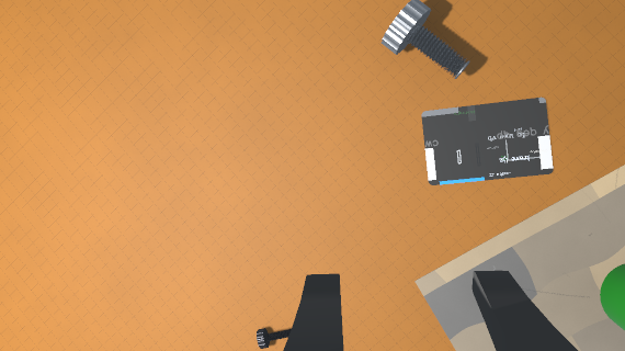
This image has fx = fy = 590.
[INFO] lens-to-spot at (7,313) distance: 49cm.
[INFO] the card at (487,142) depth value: 42cm.
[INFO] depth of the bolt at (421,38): 40cm.
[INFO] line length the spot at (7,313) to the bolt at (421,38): 40cm.
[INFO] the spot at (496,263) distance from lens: 42cm.
